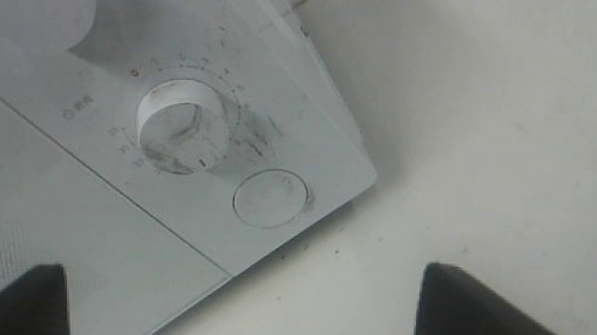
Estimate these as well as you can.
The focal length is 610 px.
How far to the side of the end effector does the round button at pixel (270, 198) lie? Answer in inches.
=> 0.6 inches right.
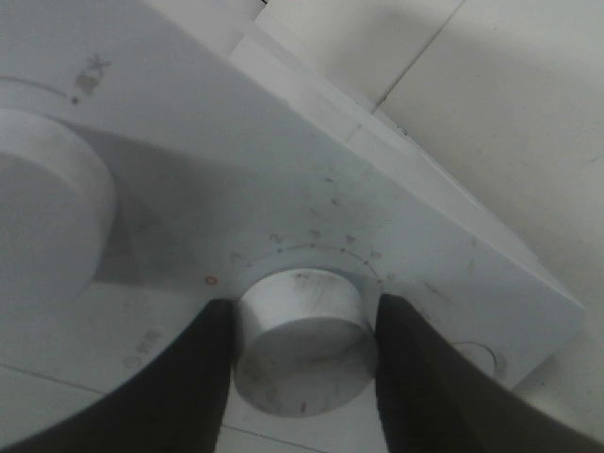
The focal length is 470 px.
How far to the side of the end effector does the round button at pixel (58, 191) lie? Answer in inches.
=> 1.7 inches left.
